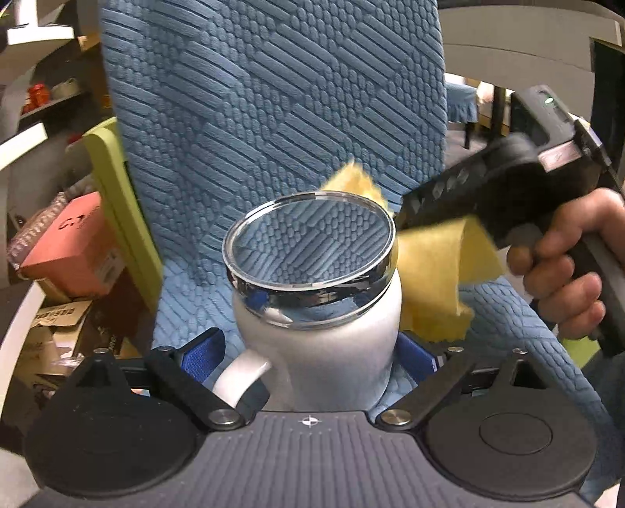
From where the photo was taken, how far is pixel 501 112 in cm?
117.2

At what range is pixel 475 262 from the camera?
0.156m

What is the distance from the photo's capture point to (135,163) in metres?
0.238

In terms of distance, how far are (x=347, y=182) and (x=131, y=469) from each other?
0.668 feet

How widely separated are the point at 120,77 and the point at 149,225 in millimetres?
160

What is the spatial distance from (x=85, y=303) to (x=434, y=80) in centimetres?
72.5

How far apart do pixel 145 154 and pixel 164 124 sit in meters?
0.035

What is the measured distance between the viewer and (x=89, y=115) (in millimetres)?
1262

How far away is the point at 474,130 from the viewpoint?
4.925 feet

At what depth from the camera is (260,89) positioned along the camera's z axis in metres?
0.234

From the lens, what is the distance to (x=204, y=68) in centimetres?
20.6

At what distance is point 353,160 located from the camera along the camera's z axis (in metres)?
0.281

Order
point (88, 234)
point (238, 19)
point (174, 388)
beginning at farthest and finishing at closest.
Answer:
point (88, 234) → point (238, 19) → point (174, 388)

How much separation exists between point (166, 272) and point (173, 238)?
0.039m

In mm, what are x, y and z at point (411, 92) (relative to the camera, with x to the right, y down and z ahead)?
(105, -175, 251)

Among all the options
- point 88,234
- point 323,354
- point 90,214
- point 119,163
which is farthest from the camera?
point 90,214

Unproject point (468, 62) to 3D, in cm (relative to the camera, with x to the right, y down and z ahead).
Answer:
(30.5, -38.3, 40.2)

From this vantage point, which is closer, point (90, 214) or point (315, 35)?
point (315, 35)

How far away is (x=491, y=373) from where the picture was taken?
8.1 centimetres

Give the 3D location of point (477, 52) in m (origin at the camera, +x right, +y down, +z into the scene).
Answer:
(0.305, -0.379, 0.362)

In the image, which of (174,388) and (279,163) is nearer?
(174,388)

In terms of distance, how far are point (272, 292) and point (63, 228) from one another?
77.3 centimetres

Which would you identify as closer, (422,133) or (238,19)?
(238,19)
